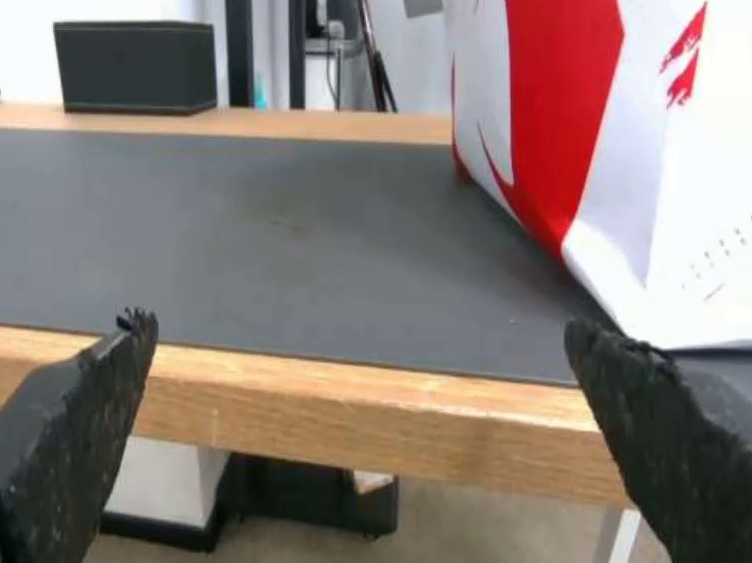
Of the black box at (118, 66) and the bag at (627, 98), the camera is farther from the black box.
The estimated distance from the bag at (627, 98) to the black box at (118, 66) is 70.1 cm.
